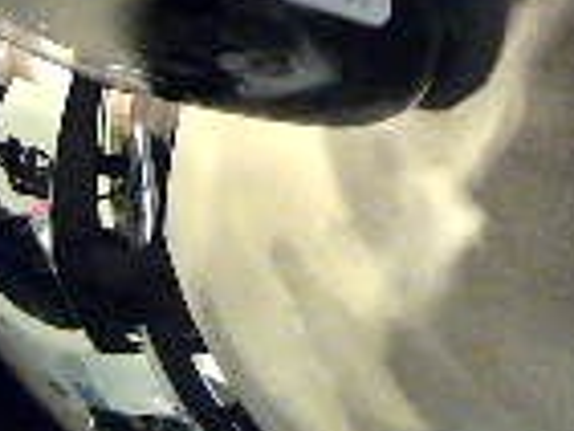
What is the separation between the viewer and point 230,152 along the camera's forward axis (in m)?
0.203

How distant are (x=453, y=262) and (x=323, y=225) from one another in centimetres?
5.5

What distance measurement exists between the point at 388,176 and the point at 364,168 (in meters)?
0.011

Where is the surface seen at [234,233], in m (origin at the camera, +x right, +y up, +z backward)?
(-0.031, -0.012, -0.208)

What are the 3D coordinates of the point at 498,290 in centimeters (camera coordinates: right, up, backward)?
(4.7, -2.4, -7.1)

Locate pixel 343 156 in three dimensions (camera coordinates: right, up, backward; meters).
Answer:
(0.019, 0.020, -0.110)

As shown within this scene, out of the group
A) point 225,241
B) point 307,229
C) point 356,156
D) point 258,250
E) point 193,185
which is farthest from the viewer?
point 193,185

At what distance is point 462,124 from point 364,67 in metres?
0.032

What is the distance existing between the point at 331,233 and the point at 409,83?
7.1 centimetres

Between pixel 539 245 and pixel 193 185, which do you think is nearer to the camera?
pixel 539 245

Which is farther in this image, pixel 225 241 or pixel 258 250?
pixel 225 241

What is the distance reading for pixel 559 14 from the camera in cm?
3.7

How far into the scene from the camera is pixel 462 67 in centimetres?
6.3

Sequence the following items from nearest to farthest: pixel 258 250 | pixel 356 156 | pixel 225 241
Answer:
1. pixel 356 156
2. pixel 258 250
3. pixel 225 241

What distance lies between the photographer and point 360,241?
0.361ft

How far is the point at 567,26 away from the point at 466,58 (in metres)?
0.028

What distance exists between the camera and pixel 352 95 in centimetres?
6.1

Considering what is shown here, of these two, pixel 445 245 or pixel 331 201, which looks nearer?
pixel 445 245

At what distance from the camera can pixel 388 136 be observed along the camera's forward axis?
0.090 m

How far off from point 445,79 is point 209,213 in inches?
8.07

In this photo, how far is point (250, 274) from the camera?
0.195 meters

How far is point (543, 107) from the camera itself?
0.159ft

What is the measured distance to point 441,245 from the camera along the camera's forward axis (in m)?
0.082
